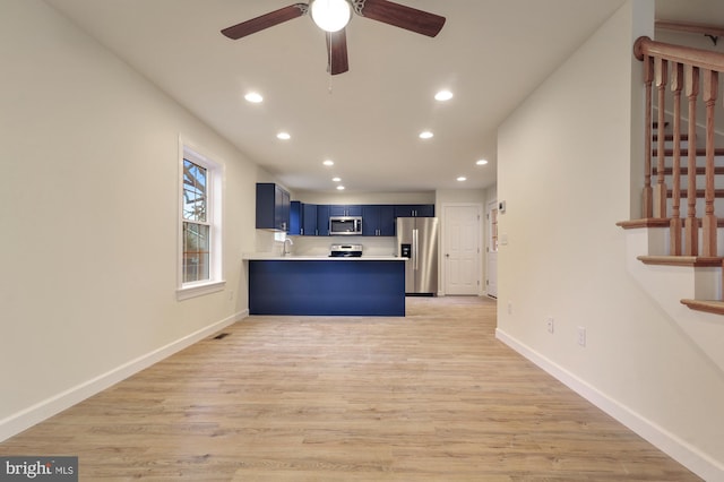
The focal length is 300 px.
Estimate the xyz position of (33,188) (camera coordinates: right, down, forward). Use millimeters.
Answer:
(-1829, -293, 1668)

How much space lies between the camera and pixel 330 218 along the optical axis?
7016mm

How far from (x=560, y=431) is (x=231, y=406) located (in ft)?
6.31

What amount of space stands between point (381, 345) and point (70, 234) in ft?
8.56

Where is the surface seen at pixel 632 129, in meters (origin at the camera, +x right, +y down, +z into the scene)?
(1.51, -0.62, 1.67)

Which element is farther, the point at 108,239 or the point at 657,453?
the point at 108,239

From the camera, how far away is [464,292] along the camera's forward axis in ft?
21.9

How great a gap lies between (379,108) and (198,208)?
2359mm

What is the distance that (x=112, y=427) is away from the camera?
1.67m

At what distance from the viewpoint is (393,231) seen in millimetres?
6980

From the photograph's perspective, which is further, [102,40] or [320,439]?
[102,40]

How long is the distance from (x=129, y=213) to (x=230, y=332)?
1839mm

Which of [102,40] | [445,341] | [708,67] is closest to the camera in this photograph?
[708,67]

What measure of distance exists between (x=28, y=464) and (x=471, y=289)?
6.62m

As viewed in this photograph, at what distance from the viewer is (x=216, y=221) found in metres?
3.72

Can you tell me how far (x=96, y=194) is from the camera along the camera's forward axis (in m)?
2.04

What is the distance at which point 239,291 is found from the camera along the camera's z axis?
14.0ft

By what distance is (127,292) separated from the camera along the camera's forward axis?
228 cm

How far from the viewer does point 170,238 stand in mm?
2799

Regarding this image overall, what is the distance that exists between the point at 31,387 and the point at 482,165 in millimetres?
5373

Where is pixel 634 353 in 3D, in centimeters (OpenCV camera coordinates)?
(148, 61, 163)

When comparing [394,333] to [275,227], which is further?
[275,227]

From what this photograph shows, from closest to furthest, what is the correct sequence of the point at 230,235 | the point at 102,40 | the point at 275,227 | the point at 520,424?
the point at 520,424
the point at 102,40
the point at 230,235
the point at 275,227
